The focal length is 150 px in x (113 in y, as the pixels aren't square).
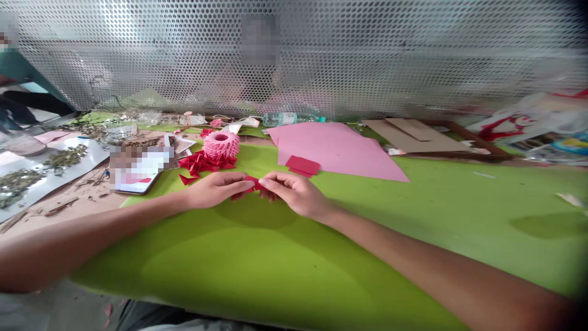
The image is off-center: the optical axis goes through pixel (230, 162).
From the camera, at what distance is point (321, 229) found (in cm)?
24.1

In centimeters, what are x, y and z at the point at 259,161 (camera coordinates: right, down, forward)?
(7.4, -0.4, 37.9)

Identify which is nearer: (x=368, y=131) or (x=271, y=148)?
(x=271, y=148)

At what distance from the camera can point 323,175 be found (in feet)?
1.132

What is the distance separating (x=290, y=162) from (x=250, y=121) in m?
0.271

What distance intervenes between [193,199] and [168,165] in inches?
7.38

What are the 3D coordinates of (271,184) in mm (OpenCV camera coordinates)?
(65, 45, 235)

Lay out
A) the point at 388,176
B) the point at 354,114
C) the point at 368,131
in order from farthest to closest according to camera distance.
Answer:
the point at 354,114 > the point at 368,131 > the point at 388,176

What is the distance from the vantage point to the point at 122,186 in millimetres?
297

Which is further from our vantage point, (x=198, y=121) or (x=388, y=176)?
(x=198, y=121)

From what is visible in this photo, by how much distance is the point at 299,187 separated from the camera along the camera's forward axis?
0.225 meters

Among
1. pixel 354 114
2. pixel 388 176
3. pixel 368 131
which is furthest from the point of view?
pixel 354 114

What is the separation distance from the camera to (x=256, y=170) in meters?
0.354

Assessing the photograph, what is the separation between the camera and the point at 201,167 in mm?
351

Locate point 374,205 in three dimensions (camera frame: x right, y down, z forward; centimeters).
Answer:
(28.3, 11.0, 28.7)

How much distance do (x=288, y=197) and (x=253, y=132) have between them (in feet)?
1.131

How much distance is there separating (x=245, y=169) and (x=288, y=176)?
0.421 feet

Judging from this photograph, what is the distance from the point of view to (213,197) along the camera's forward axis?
214 millimetres

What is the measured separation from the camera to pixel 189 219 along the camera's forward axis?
0.247 meters

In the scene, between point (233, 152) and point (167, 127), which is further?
point (167, 127)

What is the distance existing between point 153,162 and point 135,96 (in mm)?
776

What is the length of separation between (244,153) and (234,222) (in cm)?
22.9

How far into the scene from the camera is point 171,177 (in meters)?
0.335
